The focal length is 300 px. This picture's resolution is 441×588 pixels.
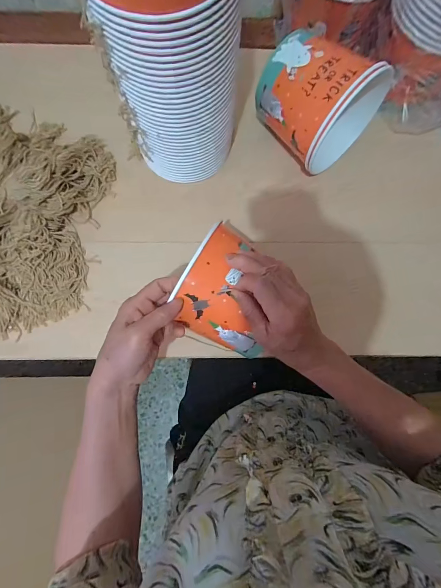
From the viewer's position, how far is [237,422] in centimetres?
45.7

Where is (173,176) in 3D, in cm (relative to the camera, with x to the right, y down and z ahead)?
(-8.3, -20.9, 53.1)

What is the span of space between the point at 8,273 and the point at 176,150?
1.094ft

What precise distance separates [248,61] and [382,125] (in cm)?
28.3

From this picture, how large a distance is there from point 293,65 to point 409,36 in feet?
0.558

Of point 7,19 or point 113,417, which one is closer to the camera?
point 113,417

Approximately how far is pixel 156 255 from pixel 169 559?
1.642 ft

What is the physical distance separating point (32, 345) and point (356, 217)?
641 mm

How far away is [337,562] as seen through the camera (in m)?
0.219

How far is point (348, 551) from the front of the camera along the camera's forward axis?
22.6 centimetres

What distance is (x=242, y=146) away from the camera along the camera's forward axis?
628mm

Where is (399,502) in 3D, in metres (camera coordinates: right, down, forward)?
(0.155, 0.180, 0.258)

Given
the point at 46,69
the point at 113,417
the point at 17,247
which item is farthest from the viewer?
the point at 46,69

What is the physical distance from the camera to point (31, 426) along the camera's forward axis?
2.438 feet

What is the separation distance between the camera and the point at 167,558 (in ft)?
0.824

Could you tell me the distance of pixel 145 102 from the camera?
39.2 cm

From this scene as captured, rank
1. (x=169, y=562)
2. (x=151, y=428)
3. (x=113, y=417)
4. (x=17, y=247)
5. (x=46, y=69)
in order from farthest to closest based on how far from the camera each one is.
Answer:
(x=151, y=428), (x=46, y=69), (x=17, y=247), (x=113, y=417), (x=169, y=562)

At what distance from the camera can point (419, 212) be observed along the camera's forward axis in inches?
23.07

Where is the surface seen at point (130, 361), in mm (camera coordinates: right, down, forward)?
(-95, 72, 315)

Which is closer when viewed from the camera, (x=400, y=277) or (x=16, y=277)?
(x=16, y=277)

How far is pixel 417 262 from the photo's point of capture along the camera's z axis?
575 millimetres

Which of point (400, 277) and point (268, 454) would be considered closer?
point (268, 454)

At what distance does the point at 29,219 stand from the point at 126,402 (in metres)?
0.340
